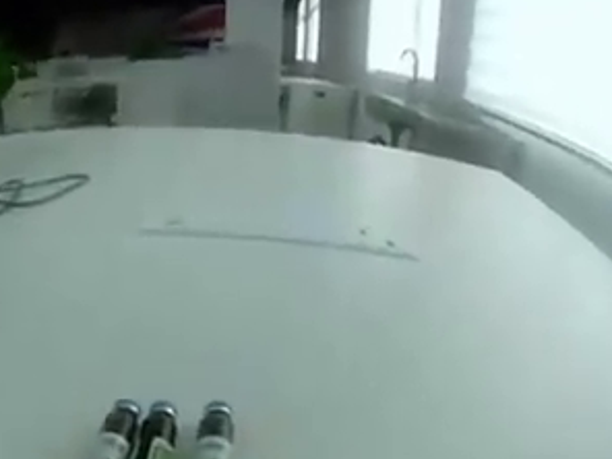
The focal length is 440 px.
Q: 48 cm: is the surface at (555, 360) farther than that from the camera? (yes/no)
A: No
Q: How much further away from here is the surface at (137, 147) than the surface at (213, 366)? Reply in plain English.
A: Depth difference is 51.0 cm.
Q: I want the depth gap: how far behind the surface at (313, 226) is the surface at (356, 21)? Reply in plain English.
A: The surface at (356, 21) is 306.7 cm farther back.
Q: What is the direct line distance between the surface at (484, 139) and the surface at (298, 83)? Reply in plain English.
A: That's roughly 138.8 cm.
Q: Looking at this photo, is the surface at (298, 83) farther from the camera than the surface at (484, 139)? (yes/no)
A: Yes
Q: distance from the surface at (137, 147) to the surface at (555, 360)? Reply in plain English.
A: I'd say 72.1 cm.
